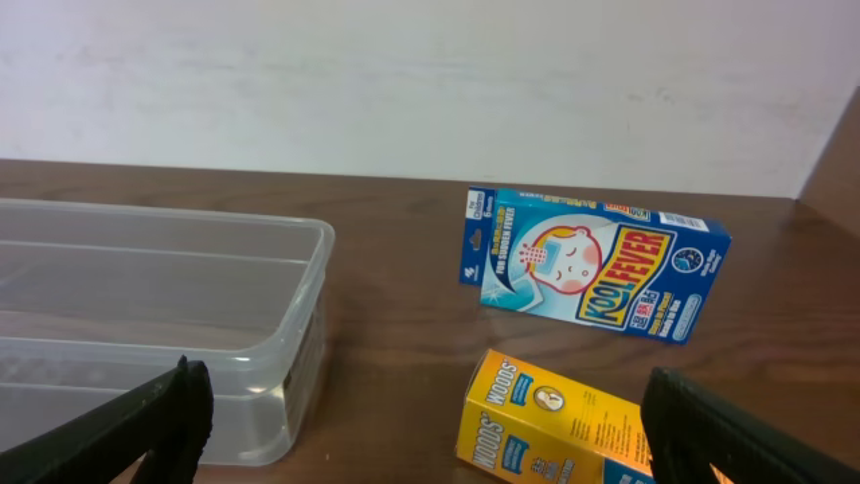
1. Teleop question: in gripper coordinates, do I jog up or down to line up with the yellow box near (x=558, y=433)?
Down.
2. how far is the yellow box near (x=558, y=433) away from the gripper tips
5.8 in.
